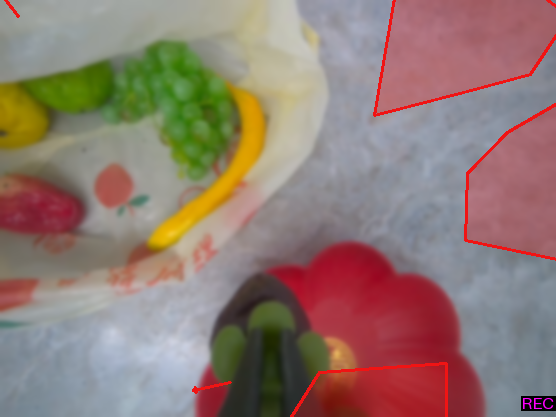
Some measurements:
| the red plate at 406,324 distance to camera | 24.8 centimetres |
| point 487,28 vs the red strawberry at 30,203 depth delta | 12.1 centimetres |
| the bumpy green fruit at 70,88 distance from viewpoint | 21.1 centimetres |
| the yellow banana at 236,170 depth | 23.5 centimetres |
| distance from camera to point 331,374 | 25.2 centimetres |
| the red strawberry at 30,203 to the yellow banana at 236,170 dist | 18.4 centimetres |
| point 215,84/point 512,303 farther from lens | point 512,303 |
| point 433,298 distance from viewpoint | 22.7 centimetres |
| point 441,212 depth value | 28.8 centimetres |
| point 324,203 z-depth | 27.3 centimetres |
